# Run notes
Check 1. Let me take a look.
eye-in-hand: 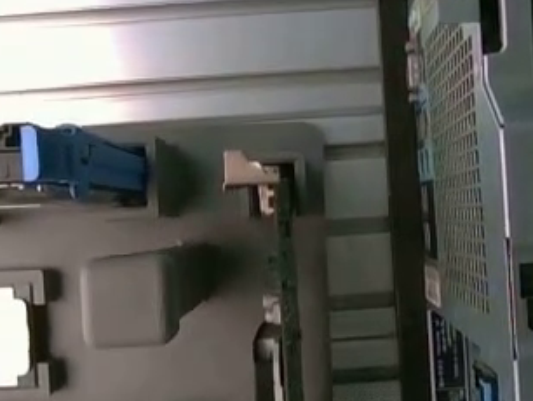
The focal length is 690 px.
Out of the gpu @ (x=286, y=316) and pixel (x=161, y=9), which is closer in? gpu @ (x=286, y=316)
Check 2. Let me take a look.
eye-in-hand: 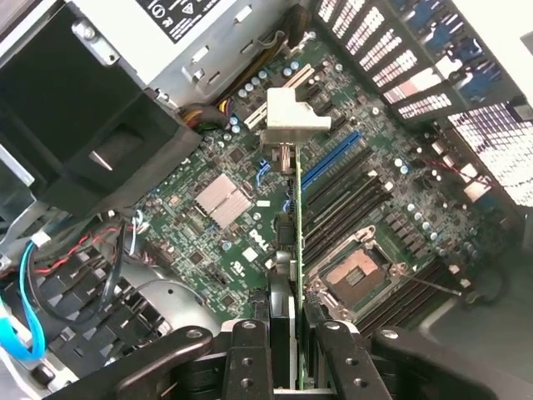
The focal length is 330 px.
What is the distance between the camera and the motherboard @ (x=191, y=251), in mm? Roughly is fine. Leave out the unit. 352
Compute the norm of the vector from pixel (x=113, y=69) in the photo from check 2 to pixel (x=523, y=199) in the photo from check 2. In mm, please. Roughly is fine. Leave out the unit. 356
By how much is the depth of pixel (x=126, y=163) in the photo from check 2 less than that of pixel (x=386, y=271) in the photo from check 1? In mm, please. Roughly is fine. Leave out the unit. 141
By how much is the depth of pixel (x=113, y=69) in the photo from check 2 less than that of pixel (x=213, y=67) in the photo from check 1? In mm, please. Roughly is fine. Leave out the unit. 179
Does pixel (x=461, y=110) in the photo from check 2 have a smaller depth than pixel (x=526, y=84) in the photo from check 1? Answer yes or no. No.
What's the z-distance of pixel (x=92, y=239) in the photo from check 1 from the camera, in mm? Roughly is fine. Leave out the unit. 368
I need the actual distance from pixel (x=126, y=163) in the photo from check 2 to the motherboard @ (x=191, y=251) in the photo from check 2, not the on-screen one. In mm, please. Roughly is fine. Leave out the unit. 154
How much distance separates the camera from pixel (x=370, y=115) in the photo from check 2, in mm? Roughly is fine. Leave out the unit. 341
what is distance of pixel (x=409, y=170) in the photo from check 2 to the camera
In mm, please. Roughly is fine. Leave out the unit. 347
